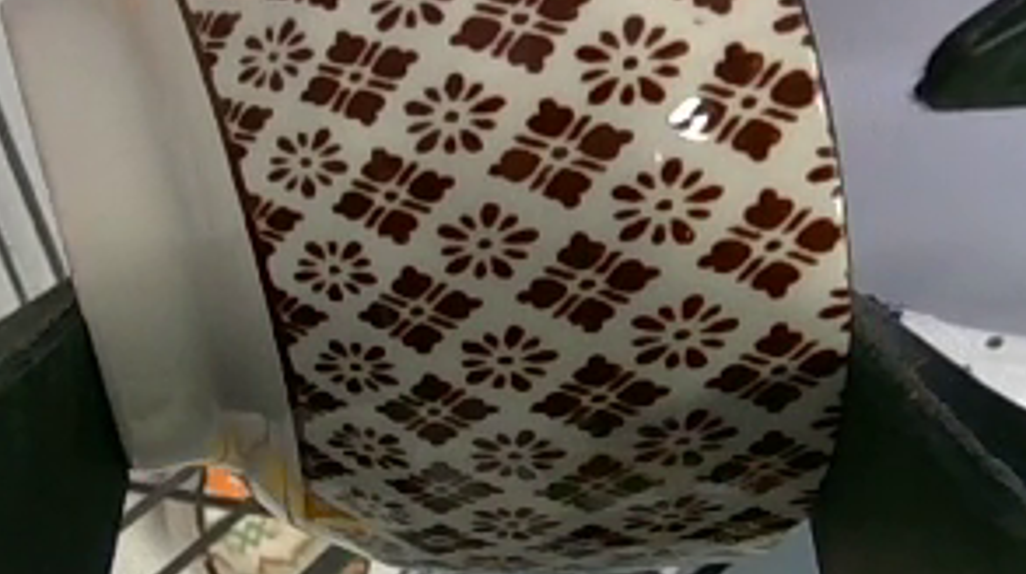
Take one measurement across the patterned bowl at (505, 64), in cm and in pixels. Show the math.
True span ≈ 6.7 cm
Opposite edges: (62, 236), (806, 24)
Span in the image = √((806 − 62)² + (236 − 24)²) = 774 px
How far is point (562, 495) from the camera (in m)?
0.12
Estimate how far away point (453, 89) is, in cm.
10.8
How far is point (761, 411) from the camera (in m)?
0.12
